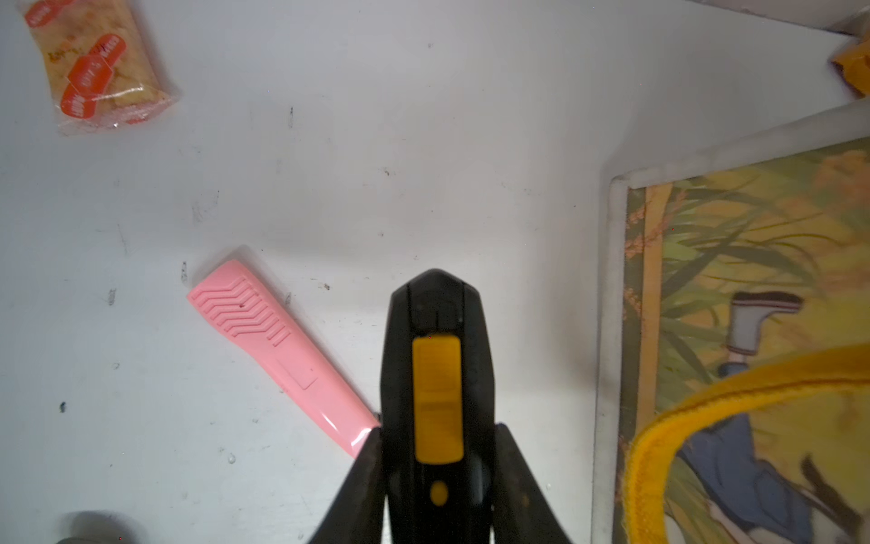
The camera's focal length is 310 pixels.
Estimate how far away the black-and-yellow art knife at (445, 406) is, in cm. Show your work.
Physical span ≈ 3.0 cm
Edge pixels: (381, 407), (494, 406)
Span in pixels = √((494 − 381)² + (407 − 406)²) = 113 px
Distance from the camera = focal length × physical span ÷ span in pixels = 310 × 3.0 ÷ 113 = 8.2 cm
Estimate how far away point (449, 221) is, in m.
0.222
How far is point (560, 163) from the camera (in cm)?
24.3
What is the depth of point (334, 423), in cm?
18.7
